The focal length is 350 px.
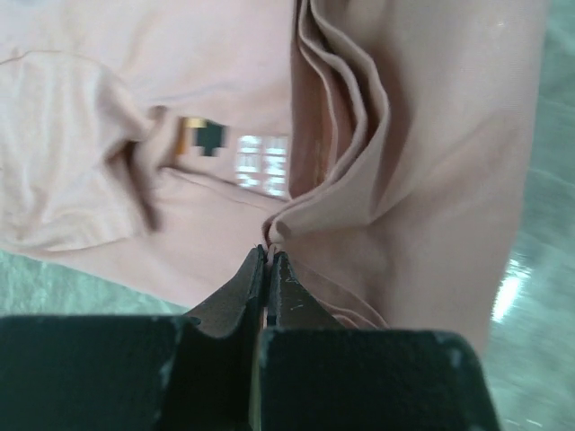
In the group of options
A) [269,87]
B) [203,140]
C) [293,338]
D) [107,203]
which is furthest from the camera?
[107,203]

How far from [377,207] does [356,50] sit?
83 mm

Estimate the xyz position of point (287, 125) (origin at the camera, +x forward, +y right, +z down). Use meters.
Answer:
(0.235, 0.001, -0.062)

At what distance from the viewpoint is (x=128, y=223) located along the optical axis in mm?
283

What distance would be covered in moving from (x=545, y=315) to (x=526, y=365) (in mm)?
31

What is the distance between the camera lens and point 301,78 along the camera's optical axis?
7.02 inches

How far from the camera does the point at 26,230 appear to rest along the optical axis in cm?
31.6

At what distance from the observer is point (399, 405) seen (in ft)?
0.10

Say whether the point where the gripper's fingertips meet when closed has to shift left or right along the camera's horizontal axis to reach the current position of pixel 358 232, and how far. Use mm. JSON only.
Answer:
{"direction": "right", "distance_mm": 46}

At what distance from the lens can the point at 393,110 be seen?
189 mm

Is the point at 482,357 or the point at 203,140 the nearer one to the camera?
the point at 482,357

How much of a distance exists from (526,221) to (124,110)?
0.29 m

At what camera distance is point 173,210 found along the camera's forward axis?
27.3 centimetres

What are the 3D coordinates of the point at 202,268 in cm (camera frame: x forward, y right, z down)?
(26.8, -6.4, 3.9)

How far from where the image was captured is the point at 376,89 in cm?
18.0

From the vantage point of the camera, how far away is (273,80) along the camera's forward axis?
236 mm

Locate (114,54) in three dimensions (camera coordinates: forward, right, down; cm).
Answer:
(28.5, -14.1, -13.4)

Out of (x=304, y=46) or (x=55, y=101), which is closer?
(x=304, y=46)

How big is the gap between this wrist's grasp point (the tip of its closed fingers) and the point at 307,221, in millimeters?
25

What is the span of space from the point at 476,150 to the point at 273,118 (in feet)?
0.41

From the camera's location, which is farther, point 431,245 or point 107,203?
point 107,203

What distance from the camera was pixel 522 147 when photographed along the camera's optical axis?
6.94 inches

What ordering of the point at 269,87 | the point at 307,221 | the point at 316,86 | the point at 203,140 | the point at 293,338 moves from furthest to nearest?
the point at 203,140, the point at 269,87, the point at 316,86, the point at 307,221, the point at 293,338

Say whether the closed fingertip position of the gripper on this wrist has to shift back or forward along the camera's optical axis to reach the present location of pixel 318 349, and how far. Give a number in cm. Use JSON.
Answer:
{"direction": "back", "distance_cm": 11.7}

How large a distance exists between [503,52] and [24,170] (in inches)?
15.64

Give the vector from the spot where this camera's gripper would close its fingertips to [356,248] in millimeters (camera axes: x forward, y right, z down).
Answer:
(50, 45, 0)
